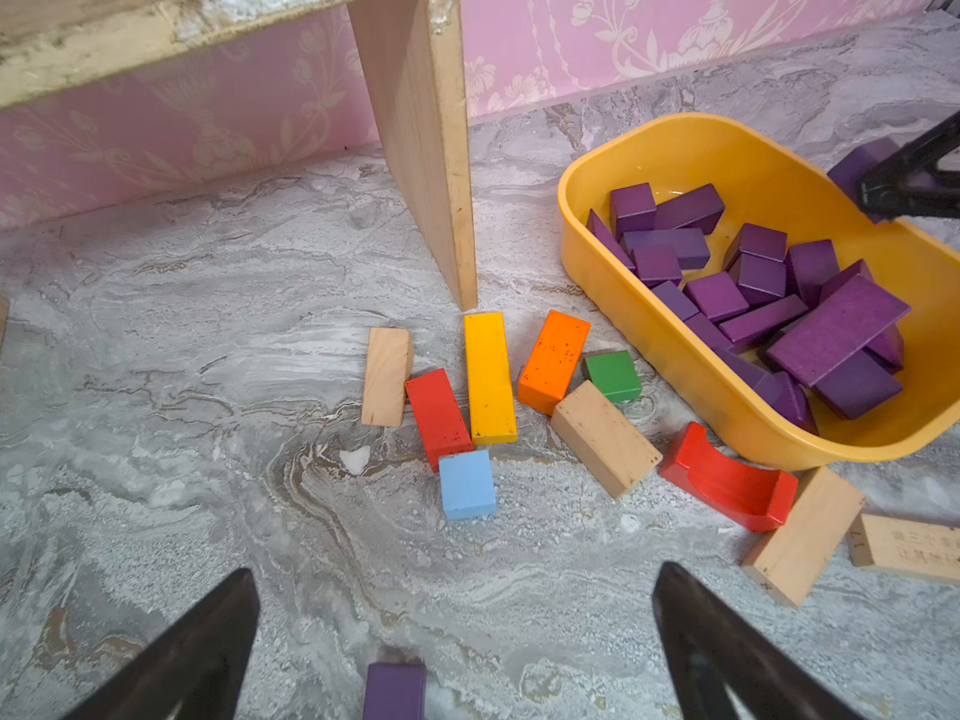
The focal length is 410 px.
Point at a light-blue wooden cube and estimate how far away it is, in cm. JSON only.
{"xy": [467, 474], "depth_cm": 23.4}
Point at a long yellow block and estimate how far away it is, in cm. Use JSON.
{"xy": [487, 356], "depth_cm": 28.6}
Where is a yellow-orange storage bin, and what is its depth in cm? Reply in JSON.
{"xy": [932, 268], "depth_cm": 24.2}
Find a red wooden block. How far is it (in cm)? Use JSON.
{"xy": [744, 491], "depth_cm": 23.0}
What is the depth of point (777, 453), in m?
0.218
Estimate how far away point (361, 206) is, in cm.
39.4
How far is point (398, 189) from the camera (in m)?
0.397
